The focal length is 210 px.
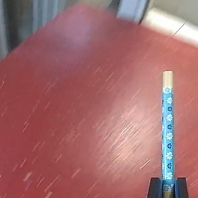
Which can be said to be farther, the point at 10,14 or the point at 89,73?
the point at 10,14

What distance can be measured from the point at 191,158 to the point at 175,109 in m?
0.09

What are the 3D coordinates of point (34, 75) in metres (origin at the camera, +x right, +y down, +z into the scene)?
(-0.109, -0.040, 0.341)

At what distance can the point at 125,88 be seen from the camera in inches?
13.13

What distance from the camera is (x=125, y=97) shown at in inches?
12.57

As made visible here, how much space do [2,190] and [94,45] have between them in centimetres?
29.6

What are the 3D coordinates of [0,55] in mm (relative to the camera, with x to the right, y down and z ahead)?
(-557, -246, 1068)

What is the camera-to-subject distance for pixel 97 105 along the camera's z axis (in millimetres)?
305

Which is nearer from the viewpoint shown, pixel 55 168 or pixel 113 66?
pixel 55 168

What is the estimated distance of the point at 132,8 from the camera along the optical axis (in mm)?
527

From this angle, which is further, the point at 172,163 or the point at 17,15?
the point at 17,15

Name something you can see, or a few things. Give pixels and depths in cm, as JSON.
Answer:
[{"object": "chopstick", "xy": [168, 131], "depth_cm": 12.5}, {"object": "red table", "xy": [45, 118], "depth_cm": 28.5}]

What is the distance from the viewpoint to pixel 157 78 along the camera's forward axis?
35.8 cm

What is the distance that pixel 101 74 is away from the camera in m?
0.35

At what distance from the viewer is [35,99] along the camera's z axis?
0.31 m

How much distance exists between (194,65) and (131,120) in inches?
8.24

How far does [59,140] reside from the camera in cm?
26.2

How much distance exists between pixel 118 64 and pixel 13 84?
18.2 cm
